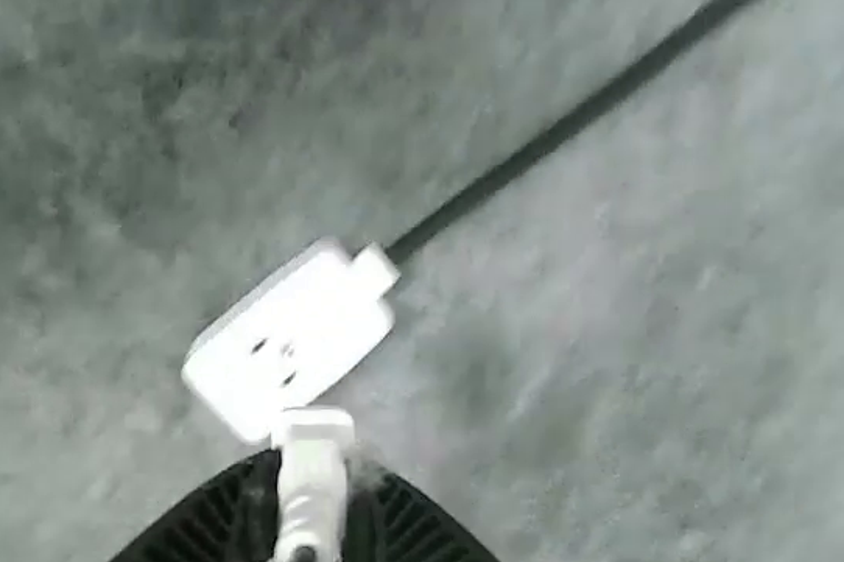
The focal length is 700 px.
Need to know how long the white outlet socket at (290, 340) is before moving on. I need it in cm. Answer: Approximately 6.7 cm.
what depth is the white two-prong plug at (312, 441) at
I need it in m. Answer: It's 0.131 m away.
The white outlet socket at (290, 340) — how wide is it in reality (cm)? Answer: About 3.5 cm, judging by the image.
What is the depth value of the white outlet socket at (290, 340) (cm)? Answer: I'd estimate 19.3 cm.
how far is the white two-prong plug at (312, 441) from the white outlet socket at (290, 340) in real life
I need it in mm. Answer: It's about 66 mm.
